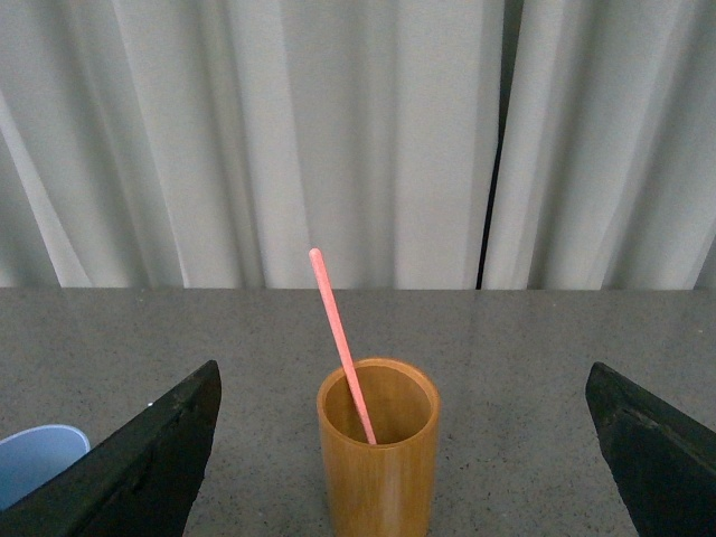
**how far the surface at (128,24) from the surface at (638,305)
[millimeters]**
721 mm

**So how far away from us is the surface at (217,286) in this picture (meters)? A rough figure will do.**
0.68 m

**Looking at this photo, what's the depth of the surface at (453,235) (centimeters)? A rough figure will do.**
62 cm

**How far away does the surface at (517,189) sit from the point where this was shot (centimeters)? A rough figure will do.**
58 cm

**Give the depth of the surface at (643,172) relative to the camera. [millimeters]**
592 mm

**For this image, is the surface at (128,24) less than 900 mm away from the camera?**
yes

